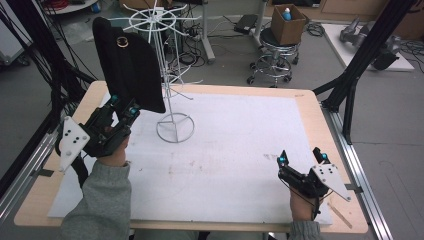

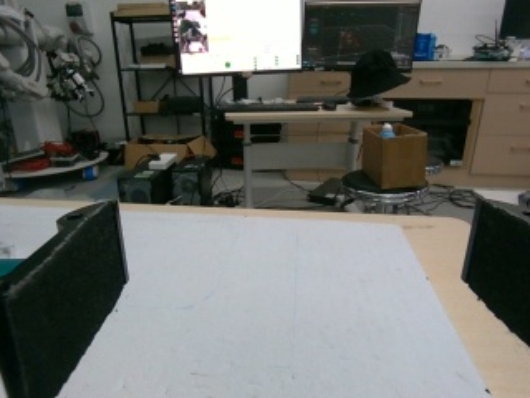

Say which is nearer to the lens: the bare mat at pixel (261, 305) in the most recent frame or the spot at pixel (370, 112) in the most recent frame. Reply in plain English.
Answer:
Looks like the bare mat at pixel (261, 305) in the most recent frame.
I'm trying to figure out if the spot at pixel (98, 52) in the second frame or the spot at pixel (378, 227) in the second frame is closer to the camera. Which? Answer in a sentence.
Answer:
The spot at pixel (378, 227) in the second frame is in front.
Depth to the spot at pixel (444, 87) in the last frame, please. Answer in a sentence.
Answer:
The depth is 2.5 metres.
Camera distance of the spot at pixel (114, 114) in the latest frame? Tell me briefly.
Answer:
About 3.4 metres.
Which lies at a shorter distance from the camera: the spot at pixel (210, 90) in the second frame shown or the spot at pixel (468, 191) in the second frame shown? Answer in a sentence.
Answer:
It looks like the spot at pixel (468, 191) in the second frame shown is nearer.
